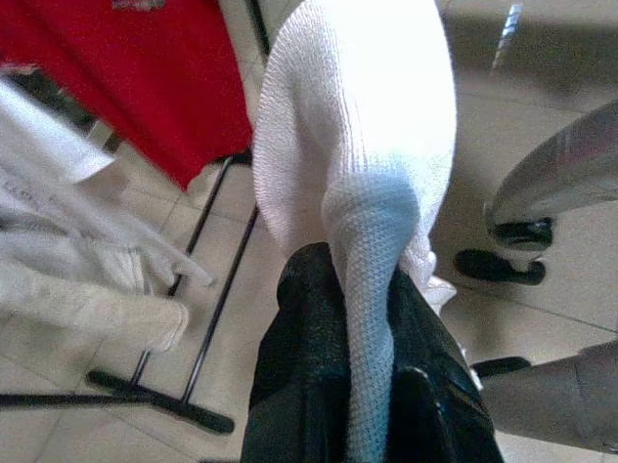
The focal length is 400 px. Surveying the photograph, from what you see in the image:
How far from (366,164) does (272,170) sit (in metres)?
0.043

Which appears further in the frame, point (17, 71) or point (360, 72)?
point (17, 71)

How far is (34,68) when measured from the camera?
59.3 centimetres

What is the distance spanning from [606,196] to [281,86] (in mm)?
480

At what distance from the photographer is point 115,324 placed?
1.473 feet

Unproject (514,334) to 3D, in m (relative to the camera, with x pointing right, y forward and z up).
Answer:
(0.433, 0.819, -0.218)

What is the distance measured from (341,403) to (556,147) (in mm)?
505

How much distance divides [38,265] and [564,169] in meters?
0.603

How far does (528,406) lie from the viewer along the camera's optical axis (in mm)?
396

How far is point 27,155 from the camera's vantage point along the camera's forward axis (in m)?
0.386

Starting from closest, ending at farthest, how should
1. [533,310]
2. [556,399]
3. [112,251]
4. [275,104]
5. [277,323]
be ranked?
[277,323] < [275,104] < [556,399] < [112,251] < [533,310]

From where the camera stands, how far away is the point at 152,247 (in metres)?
0.644

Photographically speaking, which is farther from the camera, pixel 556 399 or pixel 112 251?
pixel 112 251

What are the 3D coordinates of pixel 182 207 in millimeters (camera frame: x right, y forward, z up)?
(-361, 1121, 67)

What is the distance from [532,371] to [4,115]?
0.561 metres

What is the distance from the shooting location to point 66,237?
51.4cm

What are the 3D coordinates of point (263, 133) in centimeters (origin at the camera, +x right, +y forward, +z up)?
(-1.2, 10.3, 2.6)

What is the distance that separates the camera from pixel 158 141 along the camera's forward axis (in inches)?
29.93

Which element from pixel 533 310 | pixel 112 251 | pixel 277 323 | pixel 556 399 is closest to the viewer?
pixel 277 323

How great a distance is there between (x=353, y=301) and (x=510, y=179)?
56.5cm

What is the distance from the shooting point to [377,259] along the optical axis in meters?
0.062

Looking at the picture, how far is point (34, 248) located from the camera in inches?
18.15

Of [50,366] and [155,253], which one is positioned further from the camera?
[50,366]
